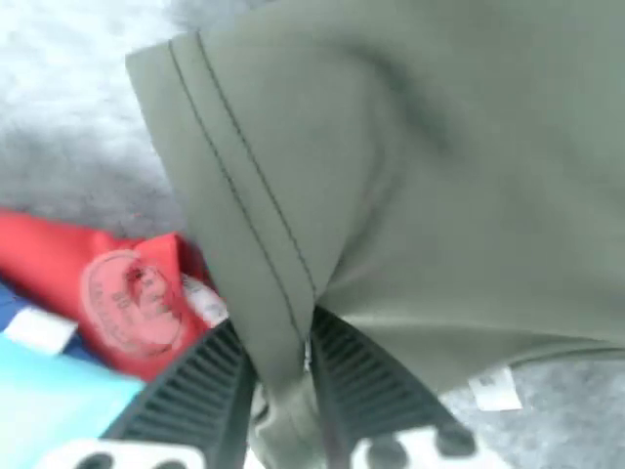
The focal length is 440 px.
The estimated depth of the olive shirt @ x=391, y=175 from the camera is 0.165 metres.
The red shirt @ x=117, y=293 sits 0.131 metres from the camera.
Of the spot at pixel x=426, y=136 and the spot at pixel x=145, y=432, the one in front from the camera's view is the spot at pixel x=145, y=432.
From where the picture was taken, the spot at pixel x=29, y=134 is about 0.154 metres away.
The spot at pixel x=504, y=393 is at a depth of 0.183 metres.
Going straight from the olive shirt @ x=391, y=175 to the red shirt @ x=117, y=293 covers 0.102 metres.
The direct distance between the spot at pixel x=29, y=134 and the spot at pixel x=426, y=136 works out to 0.140 metres.
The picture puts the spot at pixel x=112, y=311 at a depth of 0.129 metres.
